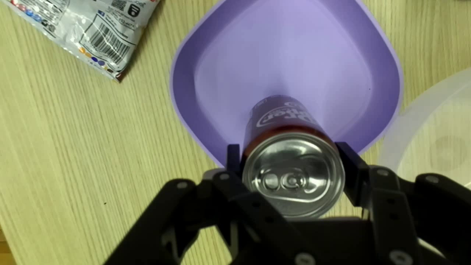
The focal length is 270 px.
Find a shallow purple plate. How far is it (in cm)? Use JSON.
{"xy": [303, 49], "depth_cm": 25.6}
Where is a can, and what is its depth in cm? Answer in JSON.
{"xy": [293, 171], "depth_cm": 14.3}
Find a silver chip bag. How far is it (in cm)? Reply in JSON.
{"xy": [95, 27], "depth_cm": 24.3}
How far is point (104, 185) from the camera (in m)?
0.302
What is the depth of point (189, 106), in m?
0.262
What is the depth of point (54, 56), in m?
0.270
